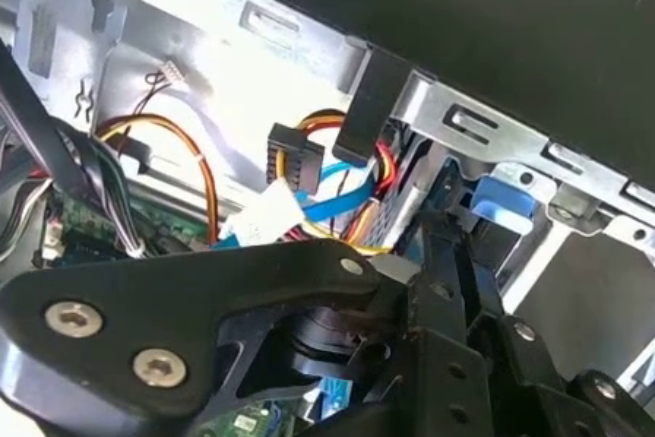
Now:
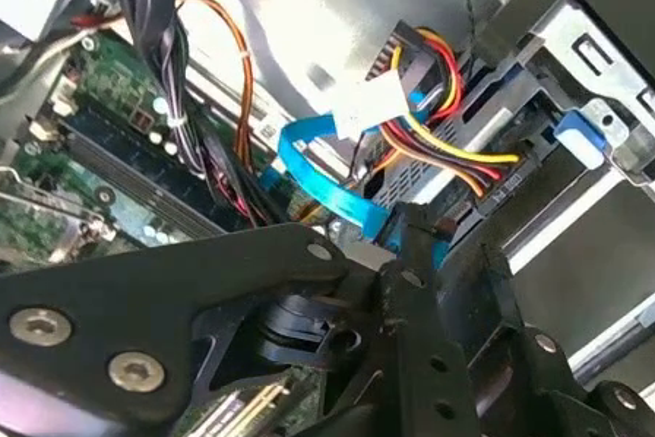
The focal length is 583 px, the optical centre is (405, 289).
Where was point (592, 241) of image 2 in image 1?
[597, 268]
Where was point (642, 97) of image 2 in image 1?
[548, 151]
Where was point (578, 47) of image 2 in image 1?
[451, 120]
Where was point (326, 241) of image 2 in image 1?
on the gripper
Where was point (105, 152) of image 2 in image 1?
hidden
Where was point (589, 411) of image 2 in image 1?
on the gripper
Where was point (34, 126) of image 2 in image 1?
hidden
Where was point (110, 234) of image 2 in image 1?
hidden
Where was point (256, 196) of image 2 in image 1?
hidden
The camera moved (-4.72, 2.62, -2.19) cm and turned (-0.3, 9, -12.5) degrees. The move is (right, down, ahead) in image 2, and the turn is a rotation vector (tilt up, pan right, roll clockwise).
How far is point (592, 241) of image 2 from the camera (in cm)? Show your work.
Same point in image 1: (597, 268)
Lens distortion: small
Without the rotation = (597, 268) rotated by (0.3, -9, 12.5) degrees = (501, 297)
Disparity in x = 501 - 592 = -91 px
Pixels from centre = 501 - 405 = 96 px
Depth = (focal length * move right - pixels from centre * move ahead) / disparity = (583 * (-4.72) - 96 * (-2.19)) / (-91) = (-2751.76 - (-210.24)) / (-91) = -2541.52 / (-91) = 27.9 cm
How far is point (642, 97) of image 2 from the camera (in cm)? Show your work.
Same point in image 1: (548, 151)
Lens distortion: small
Without the rotation = (548, 151) rotated by (0.3, -9, 12.5) degrees = (480, 175)
Disparity in x = 480 - 642 = -162 px
Pixels from centre = 480 - 405 = 75 px
Depth = (focal length * move right - pixels from centre * move ahead) / disparity = (583 * (-4.72) - 75 * (-2.19)) / (-162) = (-2751.76 - (-164.25)) / (-162) = -2587.51 / (-162) = 16.0 cm
